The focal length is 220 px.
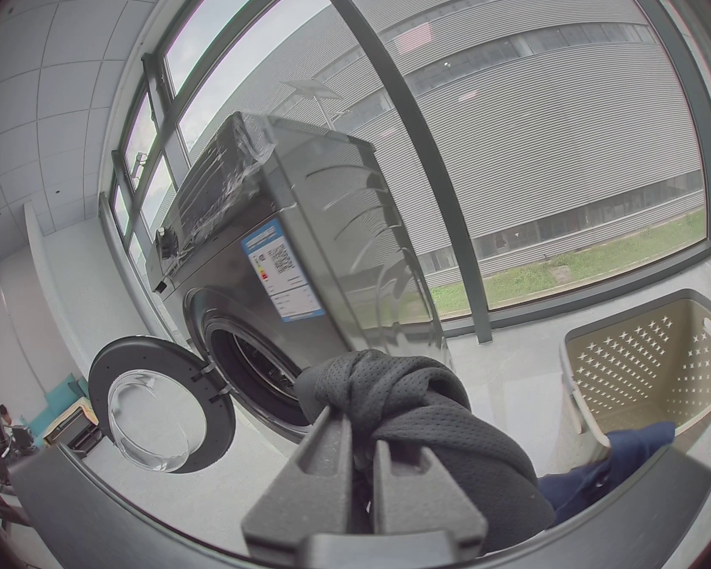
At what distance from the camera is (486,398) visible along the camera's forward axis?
0.63m

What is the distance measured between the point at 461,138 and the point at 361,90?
17.93 inches

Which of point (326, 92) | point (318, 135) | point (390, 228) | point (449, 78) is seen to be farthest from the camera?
point (326, 92)

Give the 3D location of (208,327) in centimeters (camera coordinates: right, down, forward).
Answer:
(-30.4, 9.2, 40.6)

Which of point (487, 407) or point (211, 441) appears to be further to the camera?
point (487, 407)

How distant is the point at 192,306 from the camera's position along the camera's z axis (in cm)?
41.2

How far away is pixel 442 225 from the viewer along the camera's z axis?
0.85 metres

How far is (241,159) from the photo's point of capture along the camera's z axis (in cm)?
17.9

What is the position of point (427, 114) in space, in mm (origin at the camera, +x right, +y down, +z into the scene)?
(281, -660, 694)

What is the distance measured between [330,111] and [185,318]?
96.1cm

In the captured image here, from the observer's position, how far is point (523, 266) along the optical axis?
2.656ft

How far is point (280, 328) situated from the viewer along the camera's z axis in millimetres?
278

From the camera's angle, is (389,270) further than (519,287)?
No

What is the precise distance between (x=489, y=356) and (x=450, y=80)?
3.588 ft

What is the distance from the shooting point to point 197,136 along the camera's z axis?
3.824ft

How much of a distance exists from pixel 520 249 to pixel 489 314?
1.051 feet

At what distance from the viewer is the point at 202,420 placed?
19.12 inches
